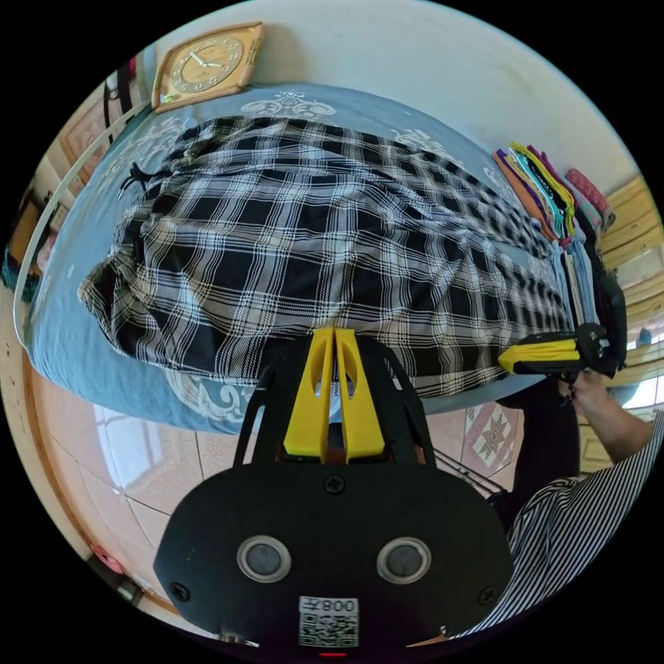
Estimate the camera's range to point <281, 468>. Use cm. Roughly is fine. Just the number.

5

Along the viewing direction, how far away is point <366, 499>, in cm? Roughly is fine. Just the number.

4

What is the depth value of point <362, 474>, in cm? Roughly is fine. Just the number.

5

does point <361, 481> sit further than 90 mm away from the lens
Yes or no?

No

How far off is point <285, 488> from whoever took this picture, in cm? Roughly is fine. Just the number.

5

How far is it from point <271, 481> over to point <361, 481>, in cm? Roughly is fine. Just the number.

3

